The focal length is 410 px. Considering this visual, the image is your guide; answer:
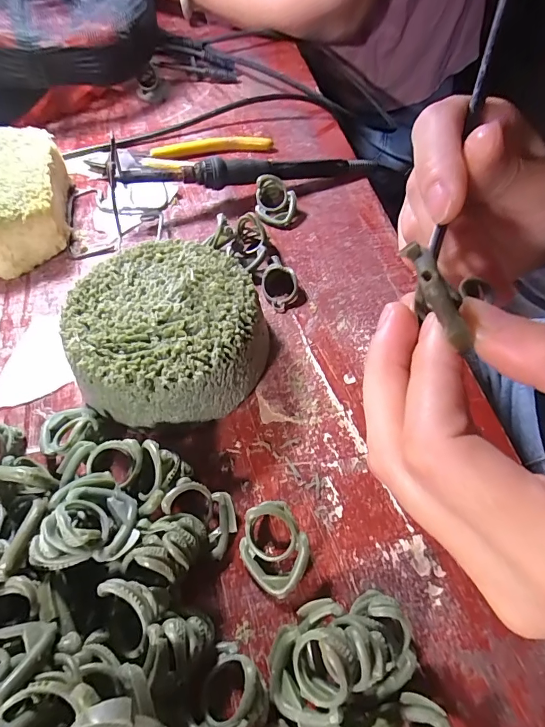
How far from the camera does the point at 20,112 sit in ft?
1.222

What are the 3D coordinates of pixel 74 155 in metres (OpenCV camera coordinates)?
(-0.171, -0.180, 0.357)

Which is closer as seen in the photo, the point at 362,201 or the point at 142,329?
the point at 142,329

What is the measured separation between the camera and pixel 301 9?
0.455 m

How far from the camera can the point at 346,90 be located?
22.78 inches

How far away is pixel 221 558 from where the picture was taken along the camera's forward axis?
185 mm

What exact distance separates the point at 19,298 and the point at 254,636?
0.247m

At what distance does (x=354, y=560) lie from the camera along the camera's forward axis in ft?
0.610

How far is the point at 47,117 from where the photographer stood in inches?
15.44

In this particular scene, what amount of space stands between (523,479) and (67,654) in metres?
0.151

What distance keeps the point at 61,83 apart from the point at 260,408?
0.344 meters

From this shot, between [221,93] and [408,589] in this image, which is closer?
[408,589]

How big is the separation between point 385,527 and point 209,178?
0.259m

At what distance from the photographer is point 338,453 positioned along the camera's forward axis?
0.213m

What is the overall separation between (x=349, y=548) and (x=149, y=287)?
0.534ft

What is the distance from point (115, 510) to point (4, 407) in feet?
0.349

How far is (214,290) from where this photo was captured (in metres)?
0.219

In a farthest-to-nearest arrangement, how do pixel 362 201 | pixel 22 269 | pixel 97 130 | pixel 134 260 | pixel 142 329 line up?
pixel 97 130
pixel 362 201
pixel 22 269
pixel 134 260
pixel 142 329

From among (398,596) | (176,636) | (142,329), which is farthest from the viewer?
(142,329)

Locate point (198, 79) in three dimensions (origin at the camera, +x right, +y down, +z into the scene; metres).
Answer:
(-0.078, -0.300, 0.435)

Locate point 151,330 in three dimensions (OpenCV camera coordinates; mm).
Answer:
(-60, -16, 203)

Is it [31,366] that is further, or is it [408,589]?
[31,366]

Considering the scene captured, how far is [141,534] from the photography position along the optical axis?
0.173 m
